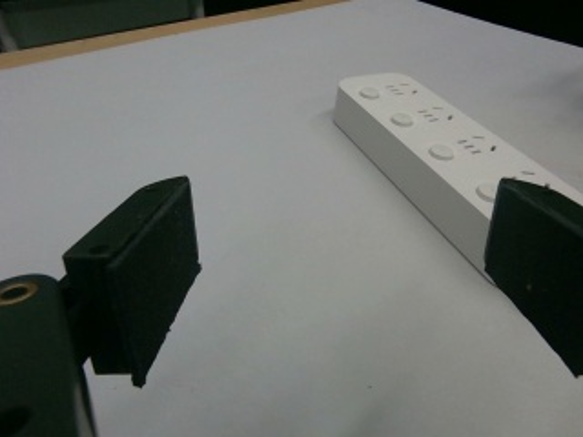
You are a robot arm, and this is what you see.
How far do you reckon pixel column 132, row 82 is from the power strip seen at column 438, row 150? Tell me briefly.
Just about 0.280 m.
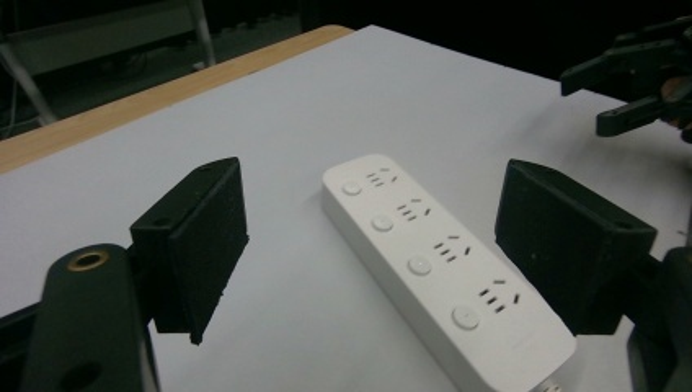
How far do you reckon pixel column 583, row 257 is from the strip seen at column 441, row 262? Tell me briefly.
Just about 0.158 m.
